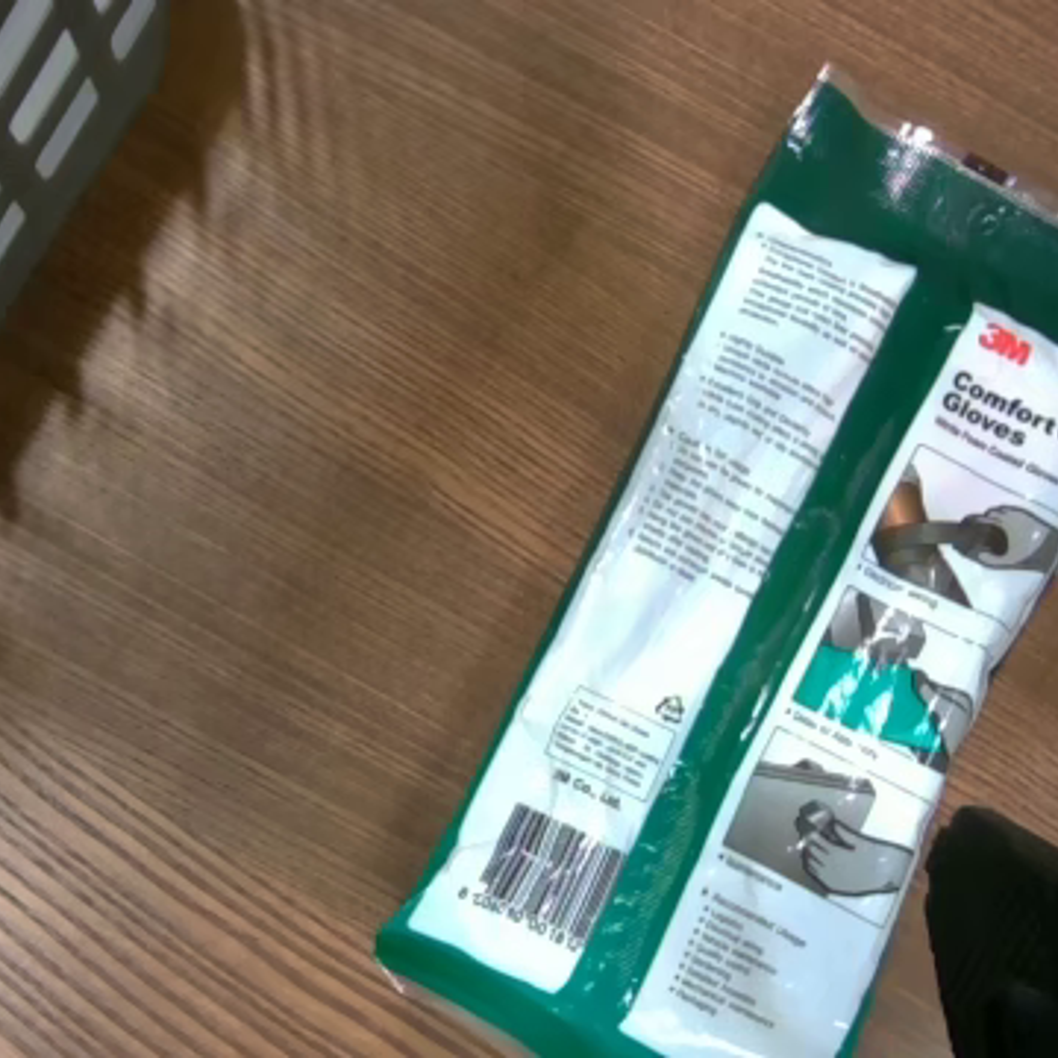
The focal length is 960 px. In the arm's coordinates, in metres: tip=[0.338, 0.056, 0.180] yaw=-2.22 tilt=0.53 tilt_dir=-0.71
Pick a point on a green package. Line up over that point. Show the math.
Green package: at (648, 912)
Spot straight below the gripper: (408, 692)
Offset right in the picture ≈ 0.069 m
Offset up in the picture ≈ -0.061 m
Picture right, in the arm's axes = (cos(yaw), sin(yaw)) = (cos(-2.22), sin(-2.22)) = (-0.605, -0.797)
Picture up, in the arm's axes = (-sin(yaw), cos(yaw)) = (0.797, -0.605)
Move = offset right × picture right + offset up × picture up = 0.069 × (-0.605, -0.797) + (-0.061) × (0.797, -0.605) = (-0.090, -0.018) m
New position = tip + move = (0.338, 0.056) + (-0.090, -0.018) = (0.248, 0.038) m
Length of the move = √((-0.090)² + (-0.018)²) = 0.092 m
Lined up before moving (within 0.02 m)? 0.092 ≥ 0.02, so no
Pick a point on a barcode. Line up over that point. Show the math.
Barcode: at (551, 871)
Spot straight below the gripper: (408, 692)
Offset right in the picture ≈ 0.040 m
Offset up in the picture ≈ -0.048 m
Picture right, in the arm's axes = (cos(yaw), sin(yaw)) = (cos(-2.22), sin(-2.22)) = (-0.605, -0.797)
Picture up, in the arm's axes = (-sin(yaw), cos(yaw)) = (0.797, -0.605)
Move = offset right × picture right + offset up × picture up = 0.040 × (-0.605, -0.797) + (-0.048) × (0.797, -0.605) = (-0.062, -0.003) m
New position = tip + move = (0.338, 0.056) + (-0.062, -0.003) = (0.276, 0.053) m
Length of the move = √((-0.062)² + (-0.003)²) = 0.062 m
Lined up before moving (within 0.02 m)? 0.062 ≥ 0.02, so no
